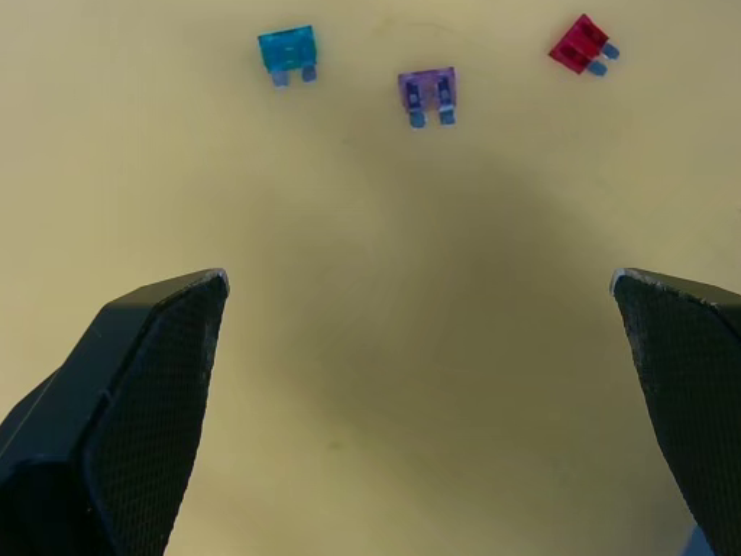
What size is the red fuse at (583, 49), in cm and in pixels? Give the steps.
True span ≈ 1.8 cm
Edges: (566, 34), (607, 69)
Span in the image = √((607 − 566)² + (69 − 34)²) = 54 px
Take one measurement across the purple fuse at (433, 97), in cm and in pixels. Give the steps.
True span ≈ 1.7 cm
Edges: (402, 102), (454, 95)
Span in the image = √((454 − 402)² + (102 − 95)²) = 52 px
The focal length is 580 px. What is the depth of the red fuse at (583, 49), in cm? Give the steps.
Depth = focal length × true span ÷ span in the image = 580 × 1.8 ÷ 54 = 19.3 cm
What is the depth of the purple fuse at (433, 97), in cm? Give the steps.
Depth = focal length × true span ÷ span in the image = 580 × 1.7 ÷ 52 = 19.0 cm
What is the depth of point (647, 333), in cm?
9.3
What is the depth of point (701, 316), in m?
0.077
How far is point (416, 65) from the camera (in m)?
0.191
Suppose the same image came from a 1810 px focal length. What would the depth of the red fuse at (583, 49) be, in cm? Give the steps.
Depth = focal length × true span ÷ span in the image = 1810 × 1.8 ÷ 54 = 60.3 cm
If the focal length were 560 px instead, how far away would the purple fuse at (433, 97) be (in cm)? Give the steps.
Depth = focal length × true span ÷ span in the image = 560 × 1.7 ÷ 52 = 18.3 cm
